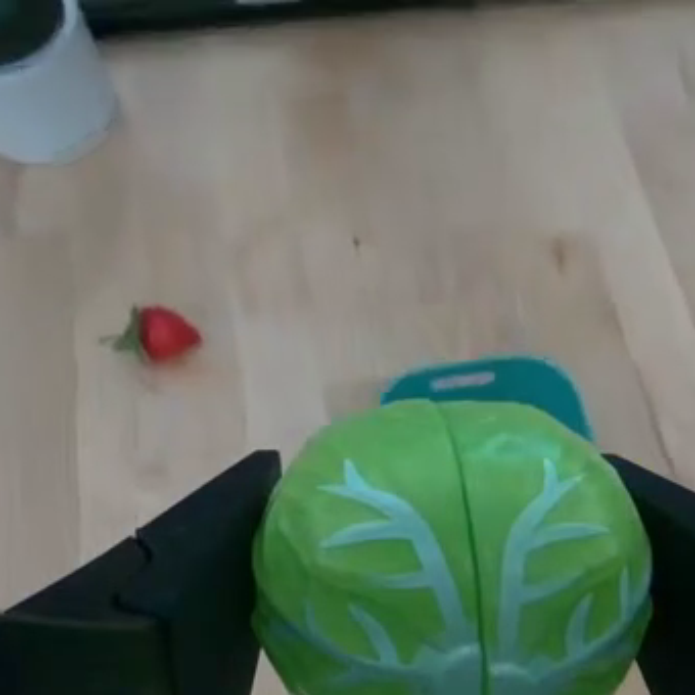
How much farther forward along the approach axis is the strawberry than the fingertips?
A) 407 mm
B) 640 mm
C) 259 mm
C) 259 mm
left or right for the strawberry
A) left
B) right
A) left
How far is the fingertip position from the green ball?
A) 39 mm
B) 23 mm
A) 39 mm
